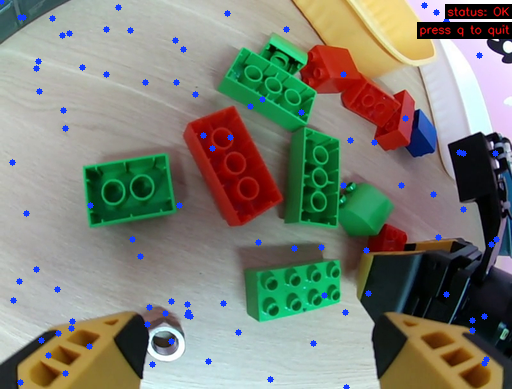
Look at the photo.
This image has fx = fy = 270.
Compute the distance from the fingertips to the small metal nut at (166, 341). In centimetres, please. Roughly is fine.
8
